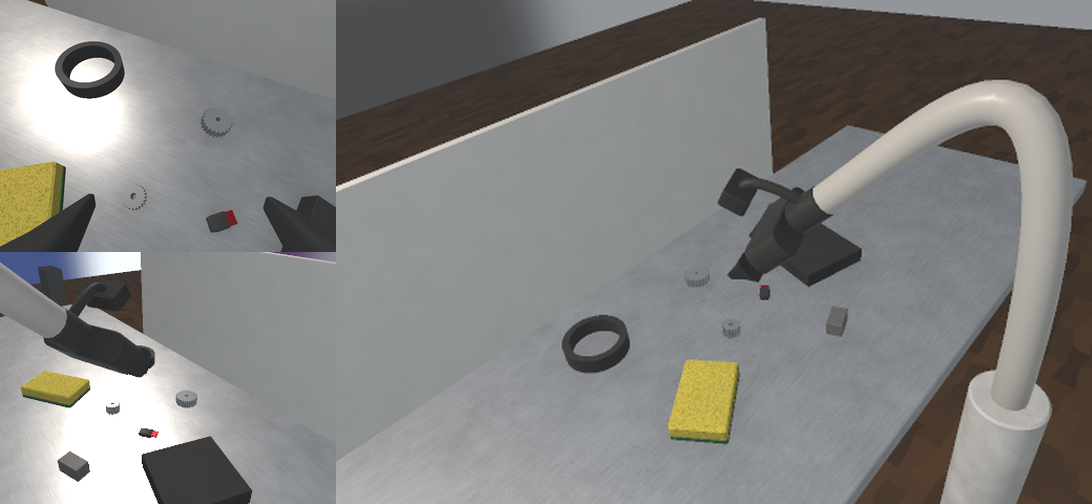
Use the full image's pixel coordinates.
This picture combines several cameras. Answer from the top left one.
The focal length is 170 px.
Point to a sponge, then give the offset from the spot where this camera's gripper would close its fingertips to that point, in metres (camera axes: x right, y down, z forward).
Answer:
(29, 198), offset (-0.145, 0.031, 0.078)

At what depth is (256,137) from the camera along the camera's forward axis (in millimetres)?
238

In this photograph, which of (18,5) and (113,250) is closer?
(113,250)

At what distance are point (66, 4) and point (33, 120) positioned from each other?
65.9 centimetres

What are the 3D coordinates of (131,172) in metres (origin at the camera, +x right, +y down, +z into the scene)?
(-0.044, 0.058, 0.209)

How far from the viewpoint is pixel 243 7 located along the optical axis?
44.0 cm

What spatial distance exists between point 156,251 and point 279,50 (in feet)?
1.884

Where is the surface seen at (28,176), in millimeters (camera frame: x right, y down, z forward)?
(-146, 53, 179)

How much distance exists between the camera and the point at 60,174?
0.637 ft

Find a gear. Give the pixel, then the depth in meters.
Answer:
(130, 195), 0.183 meters

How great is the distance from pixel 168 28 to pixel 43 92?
462 mm

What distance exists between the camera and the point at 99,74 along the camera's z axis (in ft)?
0.912

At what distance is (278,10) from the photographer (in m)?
0.416

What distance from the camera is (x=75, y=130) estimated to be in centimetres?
23.2

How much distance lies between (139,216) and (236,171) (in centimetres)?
12.8

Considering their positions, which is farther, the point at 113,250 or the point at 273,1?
the point at 273,1

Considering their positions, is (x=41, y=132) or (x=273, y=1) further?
(x=273, y=1)

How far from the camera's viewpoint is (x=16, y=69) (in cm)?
27.6

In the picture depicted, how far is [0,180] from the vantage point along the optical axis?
177 mm

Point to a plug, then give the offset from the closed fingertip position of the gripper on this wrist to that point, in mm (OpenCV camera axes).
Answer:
(221,221), offset (50, 61, 90)
